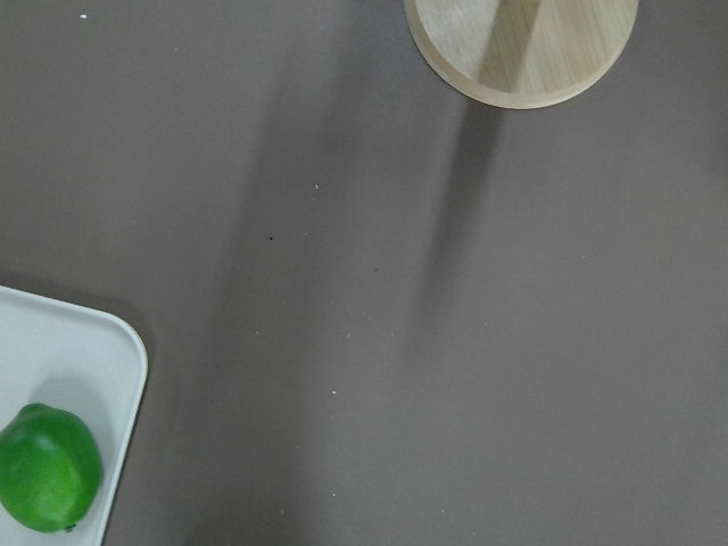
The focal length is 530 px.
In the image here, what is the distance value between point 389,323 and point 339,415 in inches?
2.60

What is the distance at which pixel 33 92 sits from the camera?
1.080 feet

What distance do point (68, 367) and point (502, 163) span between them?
30.1 cm

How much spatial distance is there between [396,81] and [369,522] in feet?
0.921

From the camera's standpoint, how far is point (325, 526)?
0.331 metres

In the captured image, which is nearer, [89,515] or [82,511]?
[82,511]

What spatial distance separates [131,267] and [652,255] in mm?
332

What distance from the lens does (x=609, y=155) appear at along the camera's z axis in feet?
1.114

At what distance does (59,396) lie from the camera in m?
0.325

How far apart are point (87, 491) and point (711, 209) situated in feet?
1.368

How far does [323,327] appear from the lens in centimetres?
33.3

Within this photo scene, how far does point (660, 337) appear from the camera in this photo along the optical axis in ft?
1.111

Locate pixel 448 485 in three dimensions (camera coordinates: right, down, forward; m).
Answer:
(0.053, 0.136, 0.333)

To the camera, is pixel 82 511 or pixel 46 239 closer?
pixel 82 511

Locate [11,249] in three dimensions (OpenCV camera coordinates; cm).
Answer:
(-22.1, -1.4, 32.7)

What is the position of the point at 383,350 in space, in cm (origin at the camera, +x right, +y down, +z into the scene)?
(1.2, 5.1, 33.4)

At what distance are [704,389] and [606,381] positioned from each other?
65mm

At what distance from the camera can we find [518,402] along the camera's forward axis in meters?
0.335

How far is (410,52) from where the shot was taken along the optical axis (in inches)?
13.27

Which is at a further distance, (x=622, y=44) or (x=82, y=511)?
(x=622, y=44)

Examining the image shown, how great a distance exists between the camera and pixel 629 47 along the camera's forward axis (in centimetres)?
34.1
